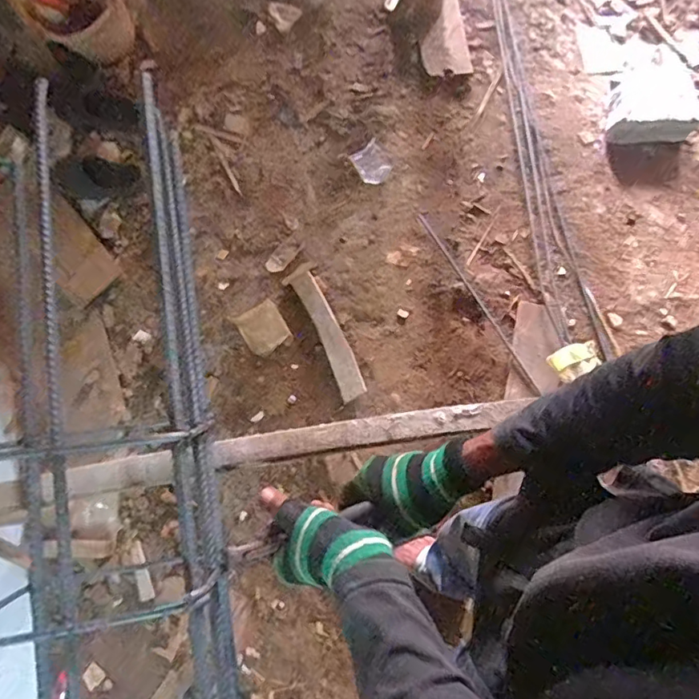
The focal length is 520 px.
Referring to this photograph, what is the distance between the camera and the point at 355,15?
159.8cm

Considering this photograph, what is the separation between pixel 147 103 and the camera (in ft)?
5.091

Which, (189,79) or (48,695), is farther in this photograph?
(189,79)

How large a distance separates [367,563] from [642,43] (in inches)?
75.19

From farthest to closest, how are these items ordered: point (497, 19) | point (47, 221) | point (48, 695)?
point (497, 19)
point (47, 221)
point (48, 695)

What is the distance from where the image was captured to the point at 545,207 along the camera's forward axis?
4.746 feet

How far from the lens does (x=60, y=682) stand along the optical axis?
1.260 metres

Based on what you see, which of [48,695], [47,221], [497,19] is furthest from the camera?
[497,19]

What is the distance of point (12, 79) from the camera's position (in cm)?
151.7

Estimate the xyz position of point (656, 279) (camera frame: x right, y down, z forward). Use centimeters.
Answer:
(83.4, -19.1, 141.0)

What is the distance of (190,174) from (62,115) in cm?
45.7

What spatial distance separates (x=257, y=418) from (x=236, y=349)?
19.6 centimetres

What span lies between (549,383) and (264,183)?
97.2cm

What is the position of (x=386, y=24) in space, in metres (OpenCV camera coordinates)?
(0.114, -0.998, 1.592)

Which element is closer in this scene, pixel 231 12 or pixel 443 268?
pixel 443 268

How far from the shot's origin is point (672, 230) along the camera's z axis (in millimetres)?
1455

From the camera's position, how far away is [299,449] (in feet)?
1.950

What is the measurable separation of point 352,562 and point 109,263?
1315 millimetres

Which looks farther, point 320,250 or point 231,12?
point 231,12

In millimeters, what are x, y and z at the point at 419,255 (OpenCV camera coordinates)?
(194, -261, 1437)

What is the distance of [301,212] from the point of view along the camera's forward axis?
150.0cm

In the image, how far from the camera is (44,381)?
1.350 m

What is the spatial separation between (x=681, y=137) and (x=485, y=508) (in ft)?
4.473
